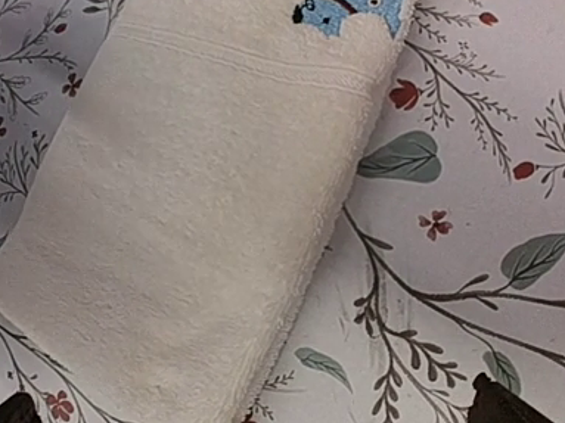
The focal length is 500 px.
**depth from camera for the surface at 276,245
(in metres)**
0.171 metres or so.

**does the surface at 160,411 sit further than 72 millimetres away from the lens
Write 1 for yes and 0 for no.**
1

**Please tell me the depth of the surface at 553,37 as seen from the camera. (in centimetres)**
About 16.7 centimetres.

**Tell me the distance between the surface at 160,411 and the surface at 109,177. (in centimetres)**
They're about 9.4 centimetres apart.

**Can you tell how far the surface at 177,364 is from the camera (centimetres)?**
17.6 centimetres from the camera.

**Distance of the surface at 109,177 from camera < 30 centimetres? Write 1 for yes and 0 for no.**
1

